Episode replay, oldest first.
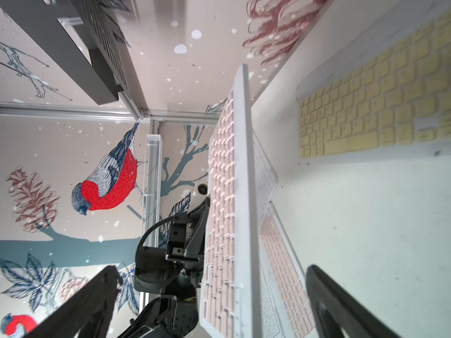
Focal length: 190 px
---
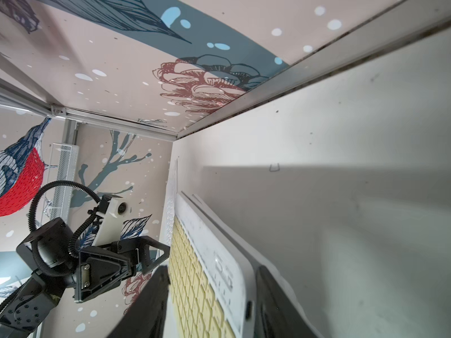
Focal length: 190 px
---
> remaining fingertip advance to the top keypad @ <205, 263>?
3.4 cm
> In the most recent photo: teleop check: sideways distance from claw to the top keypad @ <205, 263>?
0.5 cm left
